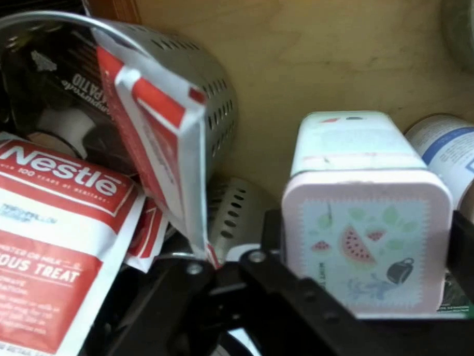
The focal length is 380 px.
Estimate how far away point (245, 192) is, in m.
0.295
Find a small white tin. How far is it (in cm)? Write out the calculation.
Position in the image: (368, 203)
Endpoints: (282, 204), (450, 224)
Apparent size = √((450 − 282)² + (224 − 204)²) = 169 px
Actual size ≈ 6.3 cm
Depth = focal length × actual size ÷ apparent size = 380 × 6.3 ÷ 169 = 14.2 cm
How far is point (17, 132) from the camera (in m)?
0.203
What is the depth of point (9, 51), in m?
0.188
